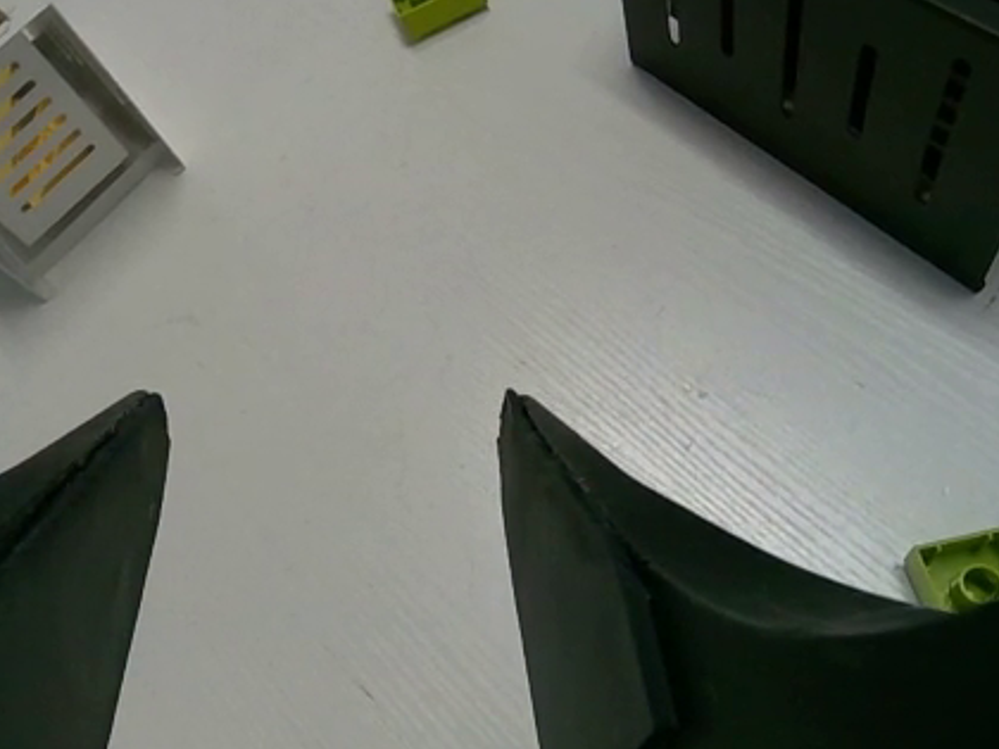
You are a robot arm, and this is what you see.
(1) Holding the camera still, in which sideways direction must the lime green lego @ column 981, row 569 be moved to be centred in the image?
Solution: left
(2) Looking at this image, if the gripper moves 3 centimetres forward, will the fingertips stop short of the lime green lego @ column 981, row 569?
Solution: yep
